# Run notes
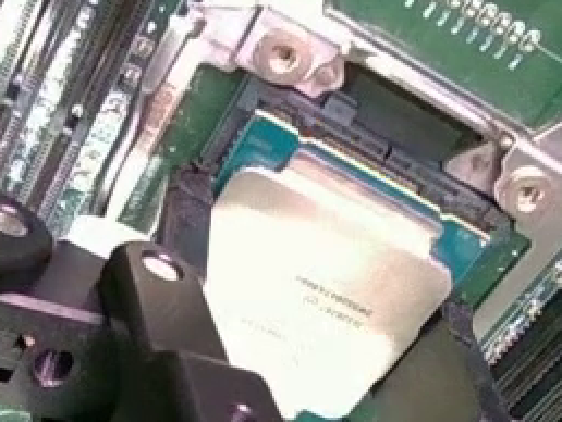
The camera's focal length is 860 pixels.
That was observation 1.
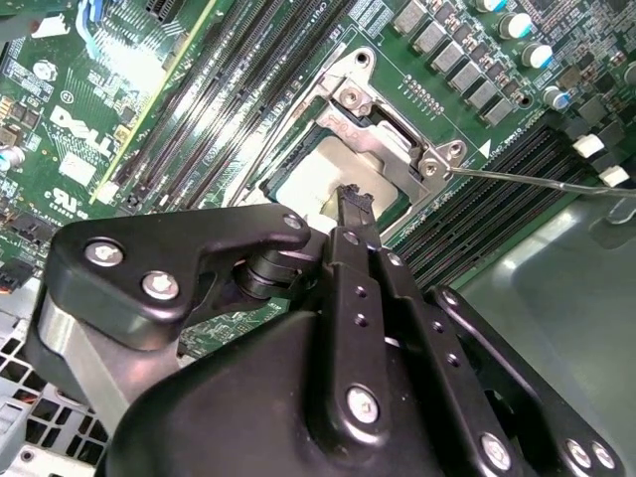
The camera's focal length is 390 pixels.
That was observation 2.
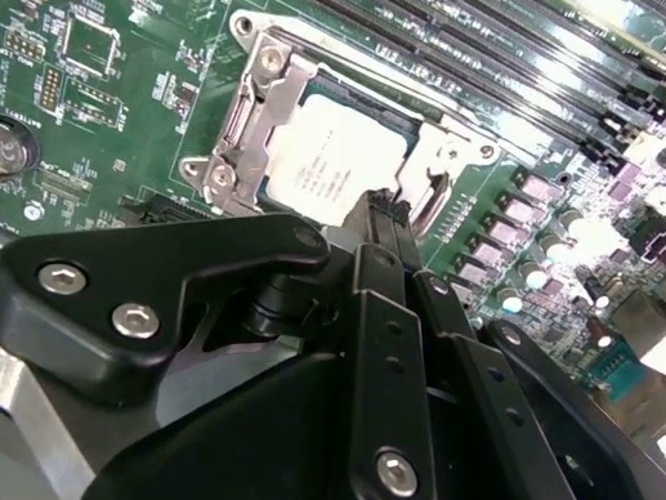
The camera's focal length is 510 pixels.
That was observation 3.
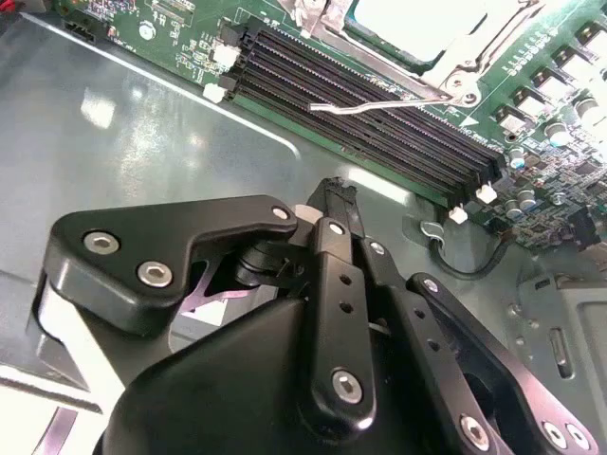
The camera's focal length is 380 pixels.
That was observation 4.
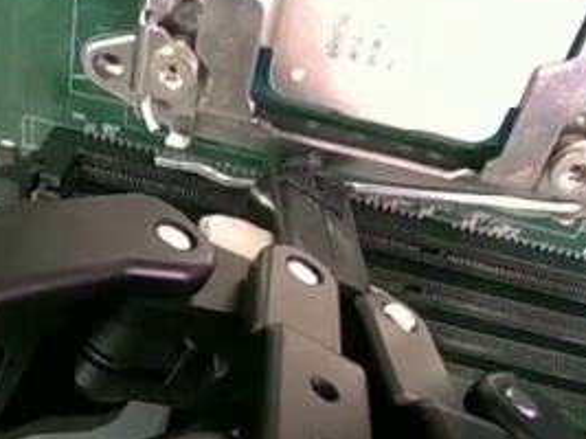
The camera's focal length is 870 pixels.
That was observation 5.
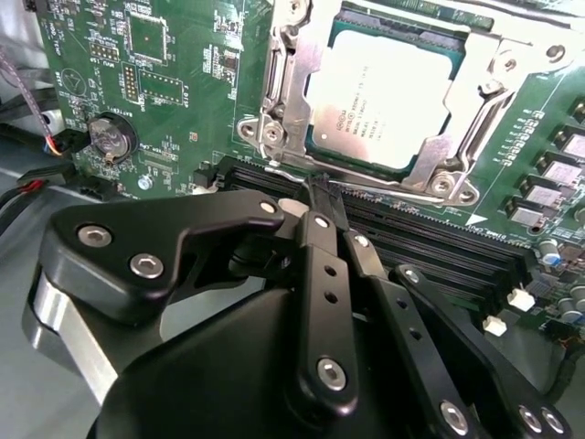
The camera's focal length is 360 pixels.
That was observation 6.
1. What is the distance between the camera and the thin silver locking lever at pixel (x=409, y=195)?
approximately 14.6cm
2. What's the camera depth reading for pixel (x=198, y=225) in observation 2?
approximately 9.2cm
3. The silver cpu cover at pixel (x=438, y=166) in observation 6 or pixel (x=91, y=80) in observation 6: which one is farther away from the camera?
pixel (x=91, y=80) in observation 6
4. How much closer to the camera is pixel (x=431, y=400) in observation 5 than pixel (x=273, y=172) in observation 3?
7.6cm
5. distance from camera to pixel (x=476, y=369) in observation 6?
approximately 9.0cm
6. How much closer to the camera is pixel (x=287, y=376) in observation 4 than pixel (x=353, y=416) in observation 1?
10.4cm
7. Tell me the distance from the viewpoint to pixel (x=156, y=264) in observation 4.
approximately 7.4cm
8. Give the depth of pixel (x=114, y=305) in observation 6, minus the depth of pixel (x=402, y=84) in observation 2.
-8.8cm
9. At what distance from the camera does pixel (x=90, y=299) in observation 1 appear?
approximately 10.8cm
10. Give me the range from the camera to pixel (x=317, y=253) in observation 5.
approximately 13.0cm
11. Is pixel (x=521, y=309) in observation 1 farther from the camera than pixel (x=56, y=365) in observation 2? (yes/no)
yes
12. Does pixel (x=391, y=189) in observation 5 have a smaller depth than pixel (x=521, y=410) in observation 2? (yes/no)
no
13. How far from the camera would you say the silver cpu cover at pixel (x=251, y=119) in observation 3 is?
approximately 17.7cm
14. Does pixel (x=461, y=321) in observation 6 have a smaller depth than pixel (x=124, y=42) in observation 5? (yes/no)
yes
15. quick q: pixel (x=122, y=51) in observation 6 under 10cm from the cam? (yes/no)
no
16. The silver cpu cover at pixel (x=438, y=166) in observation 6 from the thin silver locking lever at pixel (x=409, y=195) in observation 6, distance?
approximately 1.6cm
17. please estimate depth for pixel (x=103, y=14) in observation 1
approximately 13.5cm
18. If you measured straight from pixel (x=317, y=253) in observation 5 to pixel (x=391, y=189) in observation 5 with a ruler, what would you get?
approximately 3.4cm
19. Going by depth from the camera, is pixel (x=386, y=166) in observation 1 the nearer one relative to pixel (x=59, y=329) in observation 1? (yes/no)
no
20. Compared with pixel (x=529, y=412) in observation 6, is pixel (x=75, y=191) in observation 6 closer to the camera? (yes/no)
no
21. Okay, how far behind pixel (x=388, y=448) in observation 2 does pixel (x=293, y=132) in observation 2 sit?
approximately 9.8cm
